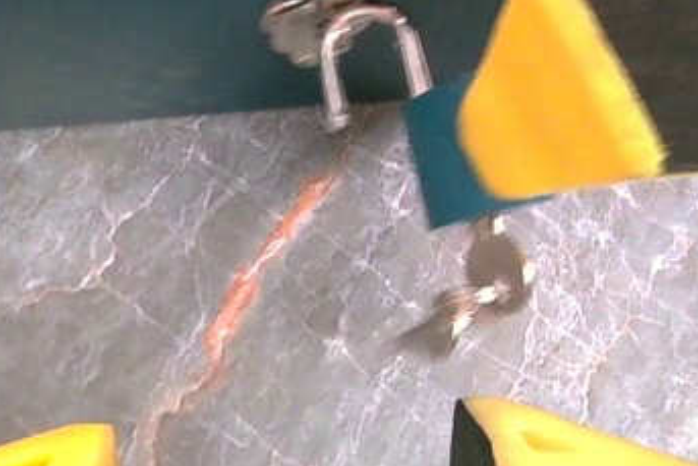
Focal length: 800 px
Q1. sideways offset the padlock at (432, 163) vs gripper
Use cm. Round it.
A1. 3 centimetres right

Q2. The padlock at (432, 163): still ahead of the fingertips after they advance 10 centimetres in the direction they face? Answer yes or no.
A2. no

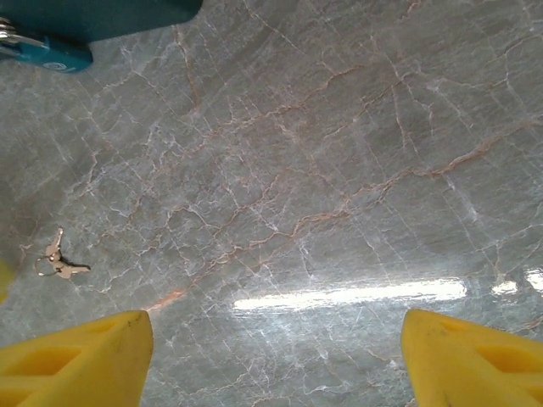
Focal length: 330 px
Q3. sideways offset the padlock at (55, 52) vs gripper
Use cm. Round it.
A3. 11 centimetres left

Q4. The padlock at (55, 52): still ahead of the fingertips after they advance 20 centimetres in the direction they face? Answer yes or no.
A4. no

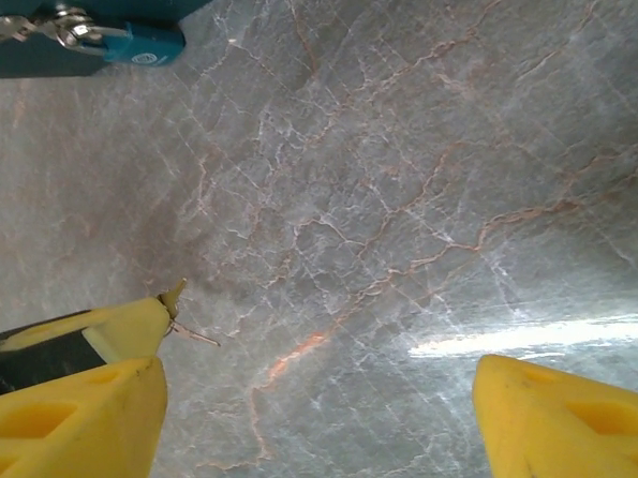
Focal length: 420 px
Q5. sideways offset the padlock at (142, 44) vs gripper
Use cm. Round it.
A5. 7 centimetres left

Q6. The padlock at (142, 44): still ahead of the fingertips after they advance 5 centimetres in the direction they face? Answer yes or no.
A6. yes

